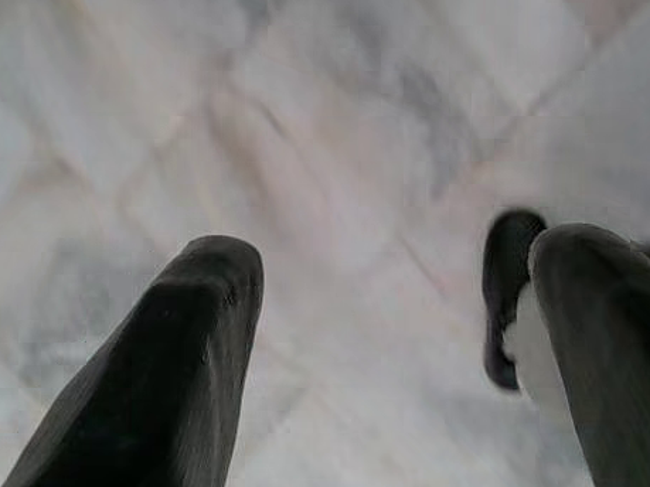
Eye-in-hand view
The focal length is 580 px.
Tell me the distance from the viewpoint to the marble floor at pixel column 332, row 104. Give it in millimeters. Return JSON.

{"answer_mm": 640}

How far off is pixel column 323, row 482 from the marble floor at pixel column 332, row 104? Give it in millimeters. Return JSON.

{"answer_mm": 428}

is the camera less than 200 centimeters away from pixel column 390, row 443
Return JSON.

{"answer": true}

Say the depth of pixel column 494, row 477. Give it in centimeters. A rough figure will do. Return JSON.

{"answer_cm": 63}

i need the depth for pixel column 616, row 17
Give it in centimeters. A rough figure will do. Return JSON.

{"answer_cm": 58}

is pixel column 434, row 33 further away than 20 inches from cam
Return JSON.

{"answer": true}

